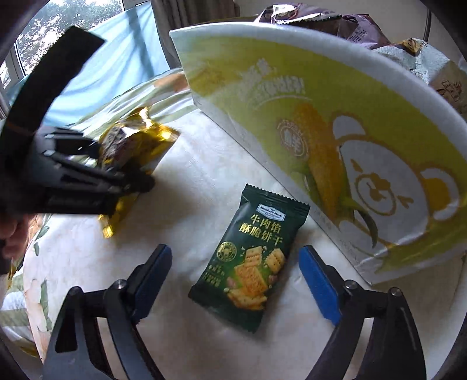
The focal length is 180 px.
Operator: Would a 100 millimeters slot accommodate the green packet at pixel <239, 279> widthwise?
Robot: Yes
Operator: the depth at the box at pixel <315, 139>? In millimeters, please. Leave out the unit.
Robot: 75
Operator: What depth would a depth sensor at the camera report for the green packet at pixel <239, 279>? In millimeters, please. Leave out the unit.
Robot: 107
